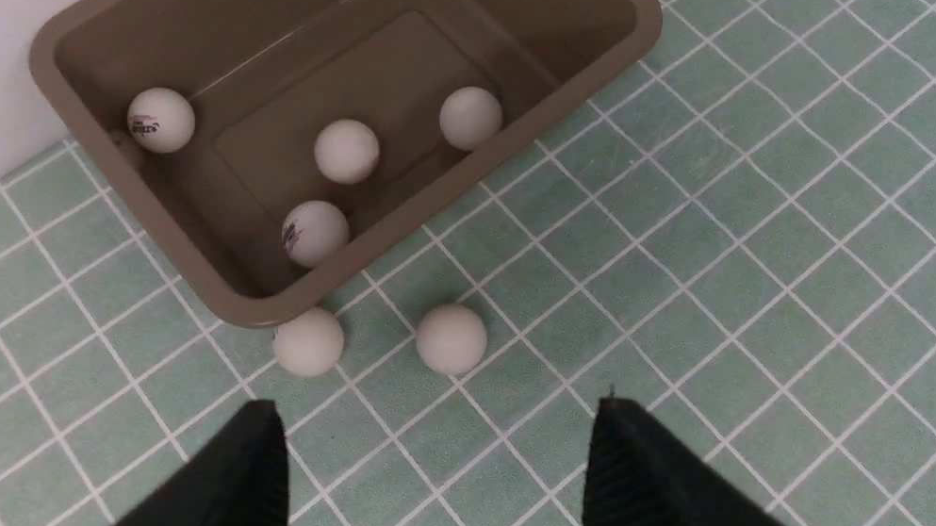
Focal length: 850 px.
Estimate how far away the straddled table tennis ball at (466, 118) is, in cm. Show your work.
Actual size ≈ 4.0 cm
Edge pixels: (444, 136), (495, 97)
Size in pixels = √((495 − 444)² + (136 − 97)²) = 64 px
Depth = focal length × actual size / size in pixels = 850 × 4.0 / 64 = 53.1 cm
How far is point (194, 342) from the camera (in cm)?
50.0
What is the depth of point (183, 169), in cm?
54.5
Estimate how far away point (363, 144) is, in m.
0.520
